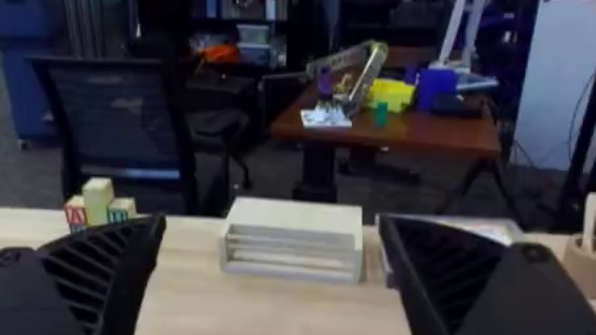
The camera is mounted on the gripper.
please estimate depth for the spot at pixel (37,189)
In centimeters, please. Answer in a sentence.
The z-distance from the camera to the spot at pixel (37,189) is 266.9 cm.

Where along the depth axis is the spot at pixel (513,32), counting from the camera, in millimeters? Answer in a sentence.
Looking through the camera, the spot at pixel (513,32) is about 3001 mm away.

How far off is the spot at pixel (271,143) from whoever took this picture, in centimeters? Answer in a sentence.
The spot at pixel (271,143) is at a depth of 334.9 cm.

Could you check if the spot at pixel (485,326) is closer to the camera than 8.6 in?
yep

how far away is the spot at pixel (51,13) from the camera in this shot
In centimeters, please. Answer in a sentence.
The camera is separated from the spot at pixel (51,13) by 296.6 cm.

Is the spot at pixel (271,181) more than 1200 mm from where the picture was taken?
yep

